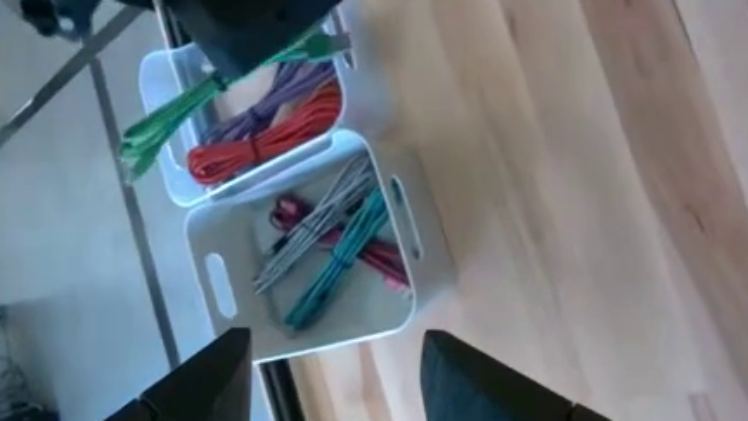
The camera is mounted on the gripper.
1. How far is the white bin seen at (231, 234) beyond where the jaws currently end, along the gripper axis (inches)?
15.5
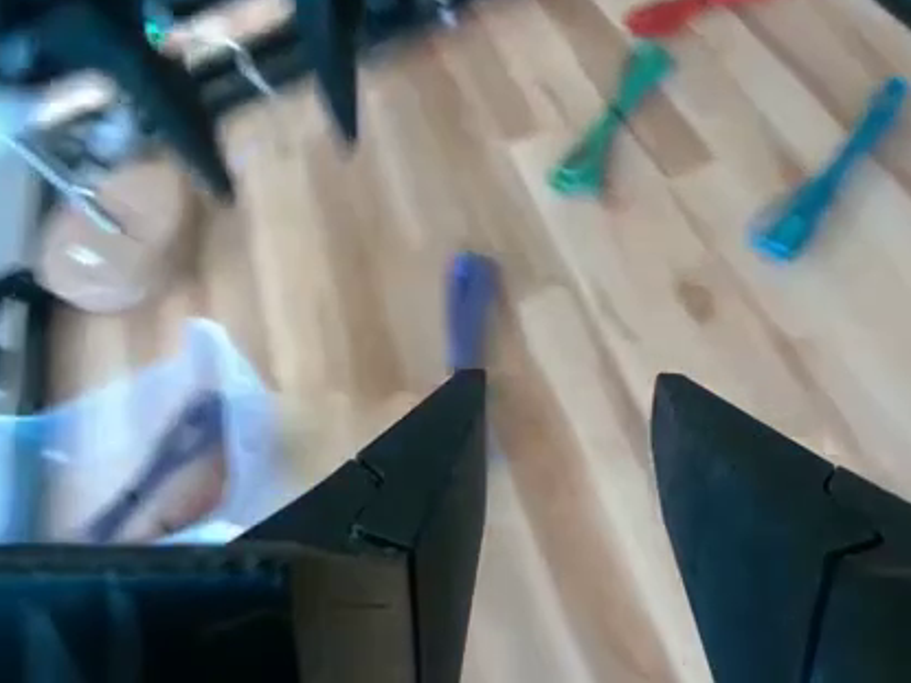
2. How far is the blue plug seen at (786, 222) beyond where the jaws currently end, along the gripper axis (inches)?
14.1
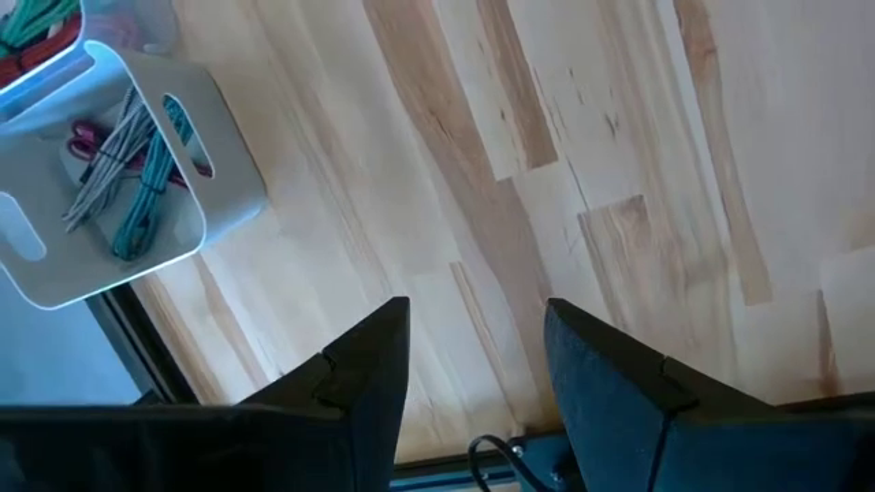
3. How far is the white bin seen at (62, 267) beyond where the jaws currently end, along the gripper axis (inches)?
9.5
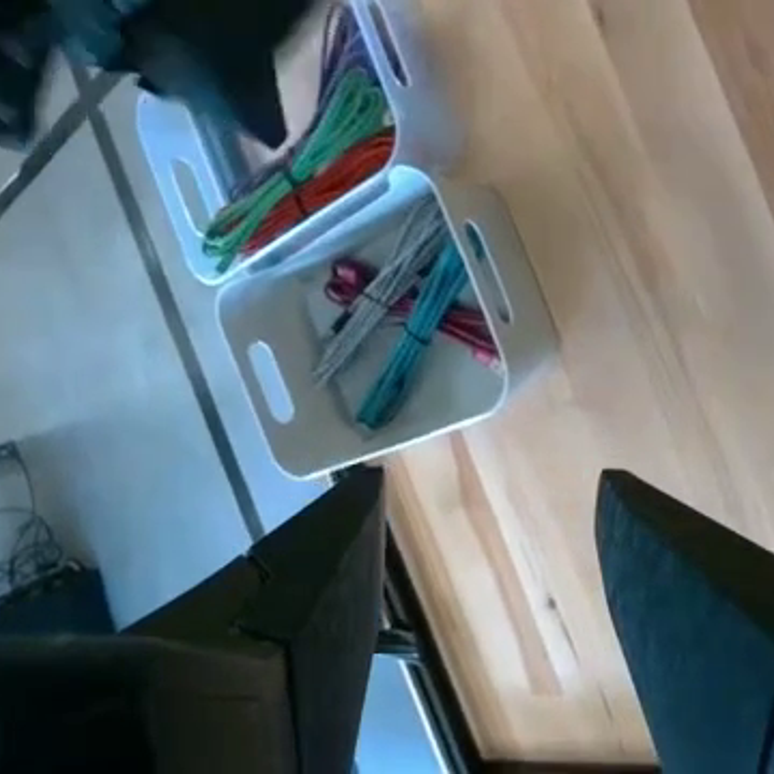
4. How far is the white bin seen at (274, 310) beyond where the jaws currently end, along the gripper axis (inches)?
15.3
